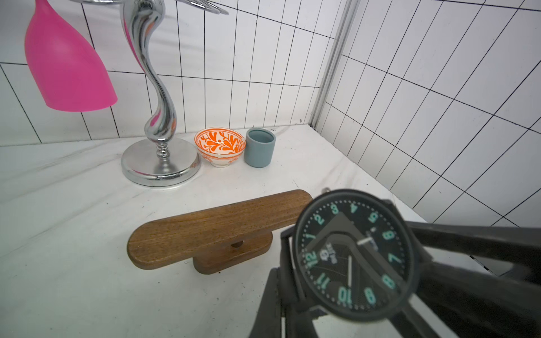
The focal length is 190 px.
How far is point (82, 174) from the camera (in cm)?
34.4
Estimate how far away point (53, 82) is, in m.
0.253
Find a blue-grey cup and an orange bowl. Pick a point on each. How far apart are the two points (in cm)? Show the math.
Blue-grey cup: at (252, 150), depth ≈ 45.9 cm
Orange bowl: at (220, 143), depth ≈ 48.6 cm
Offset across the image ≈ 8.8 cm
Depth offset = 48.6 - 45.9 = 2.7 cm
Distance = sqrt(offset across the image^2 + depth offset^2) = sqrt(8.8^2 + 2.7^2) = 9.2 cm
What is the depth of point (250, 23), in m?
0.503
